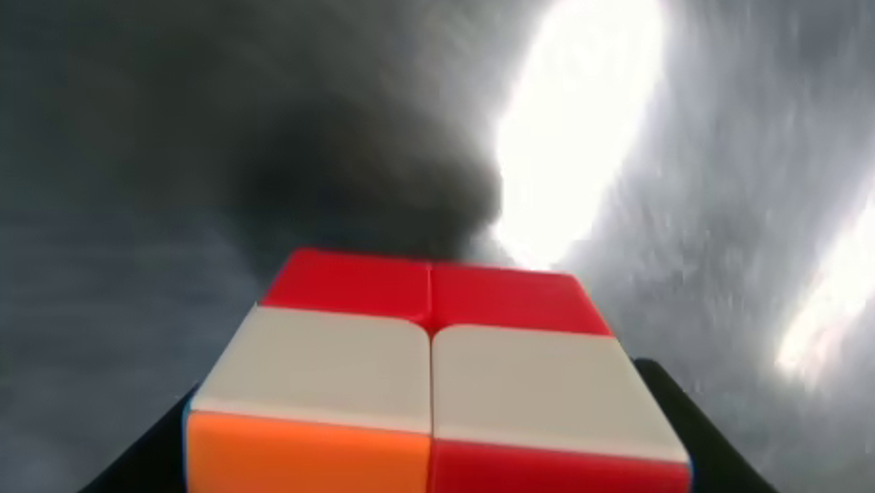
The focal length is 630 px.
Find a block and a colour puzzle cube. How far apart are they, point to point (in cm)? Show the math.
Block: pixel (558, 446), depth ≈ 6.5 cm
Colour puzzle cube: pixel (474, 434), depth ≈ 6.6 cm
Difference across the image ≈ 0.9 cm
Depth difference = 6.6 - 6.5 = 0.1 cm
Total distance = sqrt(difference across the image^2 + depth difference^2) = sqrt(0.9^2 + 0.1^2) = 0.9 cm
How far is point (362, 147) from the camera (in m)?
0.139
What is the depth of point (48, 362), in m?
0.155
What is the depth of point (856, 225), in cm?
14.4
